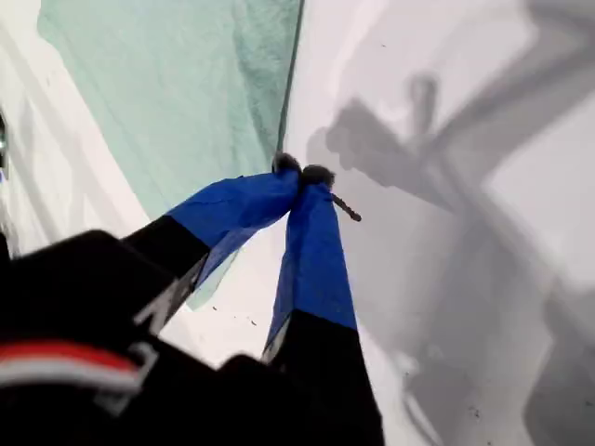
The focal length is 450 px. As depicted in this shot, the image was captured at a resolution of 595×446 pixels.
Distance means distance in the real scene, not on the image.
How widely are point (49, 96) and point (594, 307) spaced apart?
39.8cm

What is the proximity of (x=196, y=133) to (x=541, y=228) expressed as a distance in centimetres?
16.1

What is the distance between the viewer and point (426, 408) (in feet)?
0.569

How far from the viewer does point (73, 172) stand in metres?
0.386

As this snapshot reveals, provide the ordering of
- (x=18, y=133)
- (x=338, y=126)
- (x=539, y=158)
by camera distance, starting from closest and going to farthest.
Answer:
1. (x=539, y=158)
2. (x=338, y=126)
3. (x=18, y=133)

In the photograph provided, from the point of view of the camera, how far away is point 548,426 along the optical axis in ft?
0.458

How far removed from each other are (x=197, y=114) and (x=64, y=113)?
19.8cm

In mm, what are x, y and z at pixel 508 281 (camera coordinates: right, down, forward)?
(63, 17, 135)

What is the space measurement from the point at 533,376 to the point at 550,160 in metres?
0.066

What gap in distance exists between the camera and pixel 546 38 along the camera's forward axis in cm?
11.0

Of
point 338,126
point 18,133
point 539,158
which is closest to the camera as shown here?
point 539,158

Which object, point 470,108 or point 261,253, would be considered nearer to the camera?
point 470,108

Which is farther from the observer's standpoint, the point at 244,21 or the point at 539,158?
the point at 244,21

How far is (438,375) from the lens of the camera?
0.540 ft

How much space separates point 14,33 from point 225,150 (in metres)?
0.311

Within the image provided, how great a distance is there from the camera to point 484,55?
4.79 inches

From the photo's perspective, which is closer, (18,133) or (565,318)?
(565,318)

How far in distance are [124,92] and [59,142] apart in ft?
0.511

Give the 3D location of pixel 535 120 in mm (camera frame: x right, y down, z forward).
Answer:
(61, -26, 117)

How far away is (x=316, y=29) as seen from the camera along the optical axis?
6.29 inches

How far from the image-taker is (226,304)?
10.42 inches

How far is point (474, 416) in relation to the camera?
15.9cm

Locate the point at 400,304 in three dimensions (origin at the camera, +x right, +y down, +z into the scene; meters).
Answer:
(0.039, 0.030, 0.168)
